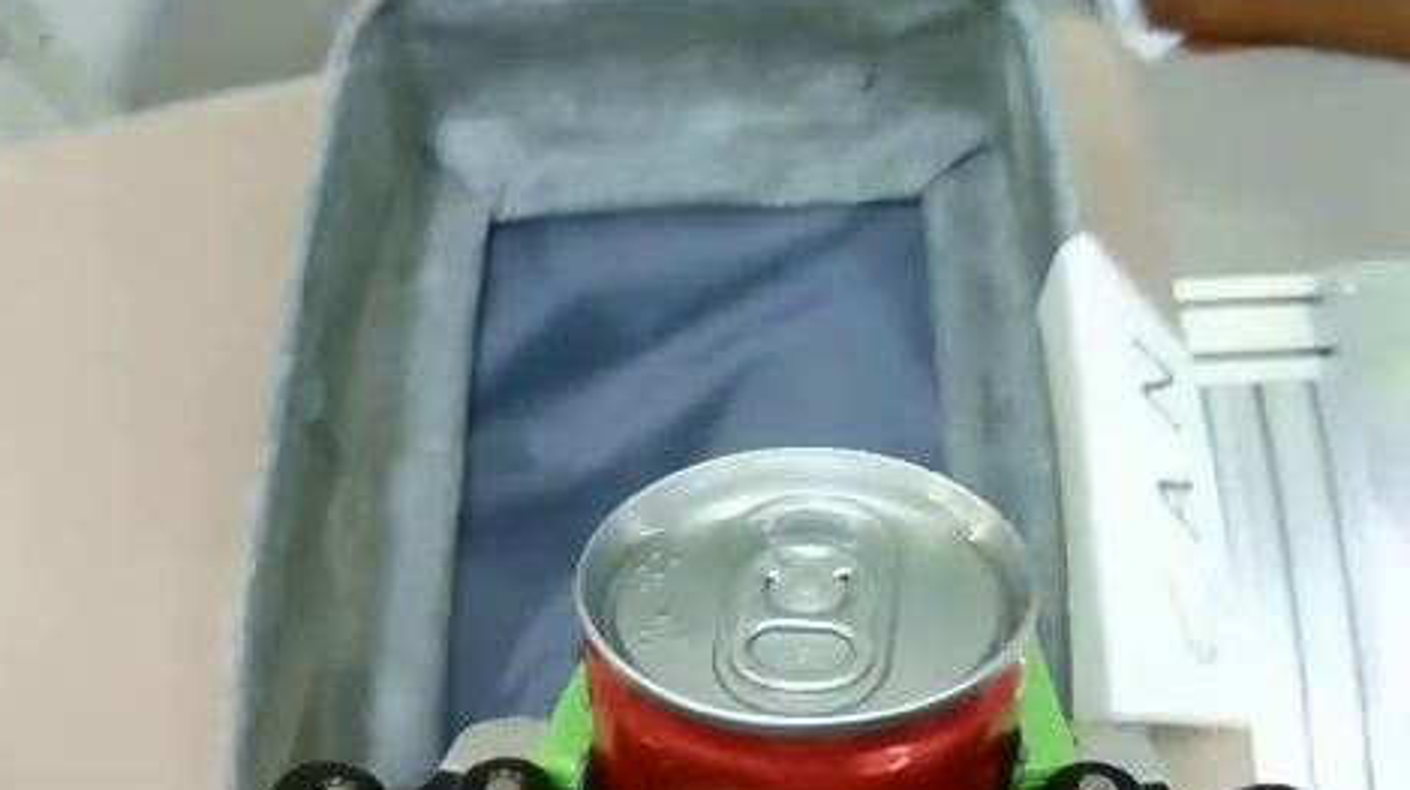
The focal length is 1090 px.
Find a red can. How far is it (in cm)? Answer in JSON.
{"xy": [807, 617], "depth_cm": 12.0}
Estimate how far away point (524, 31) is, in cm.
35.5
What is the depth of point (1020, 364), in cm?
35.0
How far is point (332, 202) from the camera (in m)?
0.31
